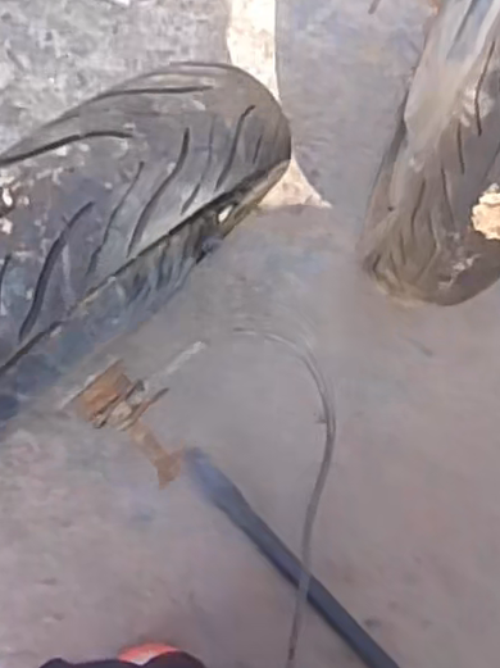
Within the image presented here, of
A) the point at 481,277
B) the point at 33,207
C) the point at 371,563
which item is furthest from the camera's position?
the point at 371,563

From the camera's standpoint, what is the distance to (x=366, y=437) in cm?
63.0

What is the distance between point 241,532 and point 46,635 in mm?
172

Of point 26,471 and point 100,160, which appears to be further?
point 26,471

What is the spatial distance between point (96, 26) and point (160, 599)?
447mm

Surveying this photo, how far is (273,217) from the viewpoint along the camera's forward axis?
0.640 meters

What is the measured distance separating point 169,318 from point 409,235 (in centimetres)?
27.0

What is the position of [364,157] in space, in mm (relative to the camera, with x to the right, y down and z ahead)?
(89, -135, 640)

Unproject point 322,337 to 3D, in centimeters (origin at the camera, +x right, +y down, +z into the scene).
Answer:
(5.6, 0.4, 63.0)

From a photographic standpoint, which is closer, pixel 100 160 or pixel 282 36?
pixel 100 160

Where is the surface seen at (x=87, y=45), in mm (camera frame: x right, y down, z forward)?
(-125, -221, 651)

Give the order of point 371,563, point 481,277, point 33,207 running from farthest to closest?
point 371,563 > point 481,277 > point 33,207

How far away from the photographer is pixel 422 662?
0.608m

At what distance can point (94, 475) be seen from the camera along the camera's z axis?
62.8cm

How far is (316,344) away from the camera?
24.80 inches

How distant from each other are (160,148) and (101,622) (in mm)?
443

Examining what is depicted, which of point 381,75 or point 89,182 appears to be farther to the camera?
point 381,75

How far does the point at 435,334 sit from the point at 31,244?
0.403 meters

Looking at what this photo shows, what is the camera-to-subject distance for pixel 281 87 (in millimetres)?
645

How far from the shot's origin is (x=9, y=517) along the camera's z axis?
2.041 feet

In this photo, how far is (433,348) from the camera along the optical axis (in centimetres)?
62.8

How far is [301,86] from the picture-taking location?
0.645 m

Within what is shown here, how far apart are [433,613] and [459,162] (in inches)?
15.55
